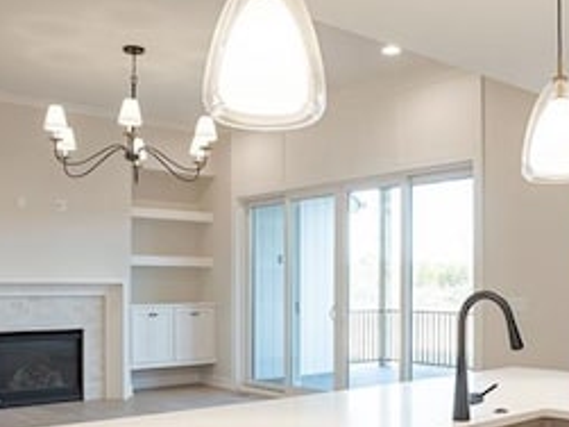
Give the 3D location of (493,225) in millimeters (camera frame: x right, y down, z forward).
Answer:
(1657, 106, 5603)

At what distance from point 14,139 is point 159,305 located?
91.1 inches

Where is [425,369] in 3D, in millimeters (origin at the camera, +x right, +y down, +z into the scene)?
(1271, 1400, 6281)

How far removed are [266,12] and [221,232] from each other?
7.03 m

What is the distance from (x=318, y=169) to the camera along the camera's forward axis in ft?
23.9

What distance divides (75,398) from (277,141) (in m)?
3.40

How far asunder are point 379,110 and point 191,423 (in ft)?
16.4

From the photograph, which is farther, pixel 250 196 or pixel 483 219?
pixel 250 196

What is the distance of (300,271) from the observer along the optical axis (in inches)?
301

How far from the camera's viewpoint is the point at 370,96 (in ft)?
22.3

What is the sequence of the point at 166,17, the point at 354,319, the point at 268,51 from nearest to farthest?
the point at 268,51 → the point at 166,17 → the point at 354,319

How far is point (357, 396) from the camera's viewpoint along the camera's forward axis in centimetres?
251

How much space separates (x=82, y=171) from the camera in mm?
7693

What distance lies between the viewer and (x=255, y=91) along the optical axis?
5.32ft

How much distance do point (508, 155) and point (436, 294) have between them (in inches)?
54.9

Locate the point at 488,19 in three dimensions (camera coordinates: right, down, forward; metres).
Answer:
(1.07, -0.99, 3.79)

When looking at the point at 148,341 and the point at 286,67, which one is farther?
the point at 148,341

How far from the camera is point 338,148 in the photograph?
7068mm

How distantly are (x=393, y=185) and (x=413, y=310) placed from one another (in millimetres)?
1169

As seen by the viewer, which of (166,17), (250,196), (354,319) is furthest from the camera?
(250,196)

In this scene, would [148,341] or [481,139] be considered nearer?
[481,139]

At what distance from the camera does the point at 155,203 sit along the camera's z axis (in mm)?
8722

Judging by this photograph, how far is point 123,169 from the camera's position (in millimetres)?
8010
